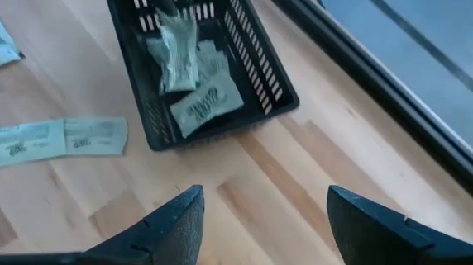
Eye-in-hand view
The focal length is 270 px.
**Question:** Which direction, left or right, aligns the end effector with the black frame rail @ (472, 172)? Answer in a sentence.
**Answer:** Relative to my fingers, the black frame rail @ (472, 172) is on my right.

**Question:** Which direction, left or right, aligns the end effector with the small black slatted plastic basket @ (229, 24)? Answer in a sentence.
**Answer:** Relative to my fingers, the small black slatted plastic basket @ (229, 24) is on my left.

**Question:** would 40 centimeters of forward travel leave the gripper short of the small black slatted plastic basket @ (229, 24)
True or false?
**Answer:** False.

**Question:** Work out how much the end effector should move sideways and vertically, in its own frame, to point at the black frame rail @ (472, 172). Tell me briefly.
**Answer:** Go 7.8 inches right and 2.0 inches down.

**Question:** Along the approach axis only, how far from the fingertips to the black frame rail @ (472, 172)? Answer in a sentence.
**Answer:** In the pointing direction, the distance still to close between the jaws and the black frame rail @ (472, 172) is 5.0 inches.

